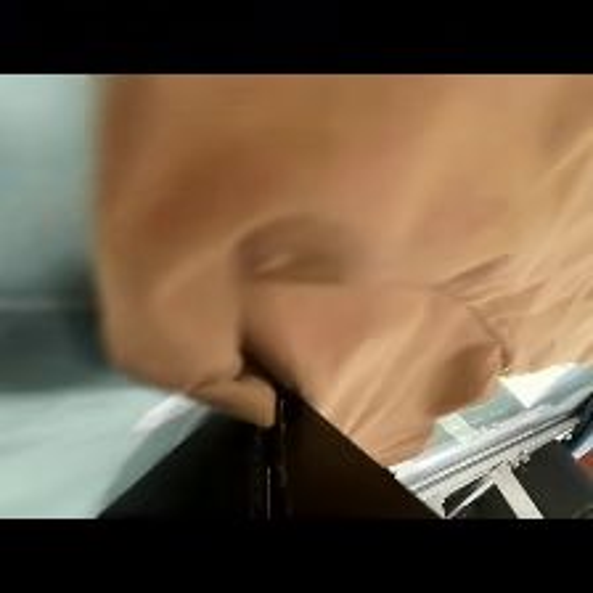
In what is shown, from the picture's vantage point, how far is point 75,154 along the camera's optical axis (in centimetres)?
9.4

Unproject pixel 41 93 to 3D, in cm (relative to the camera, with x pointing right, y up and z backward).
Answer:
(-3.1, 2.8, -8.5)

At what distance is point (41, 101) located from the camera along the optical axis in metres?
0.085

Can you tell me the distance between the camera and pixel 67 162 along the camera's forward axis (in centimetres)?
9.4

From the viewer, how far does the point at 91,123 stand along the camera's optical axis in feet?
0.299

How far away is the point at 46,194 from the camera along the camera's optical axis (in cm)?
9.6

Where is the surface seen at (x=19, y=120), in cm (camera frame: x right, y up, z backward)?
(-3.5, 2.5, -8.6)

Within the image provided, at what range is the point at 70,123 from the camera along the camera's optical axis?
0.090m

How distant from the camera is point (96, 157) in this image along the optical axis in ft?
0.314

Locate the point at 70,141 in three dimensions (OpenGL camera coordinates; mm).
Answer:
(-30, 24, -92)

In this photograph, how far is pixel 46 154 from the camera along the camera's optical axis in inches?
3.59

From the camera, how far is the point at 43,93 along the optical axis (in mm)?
85
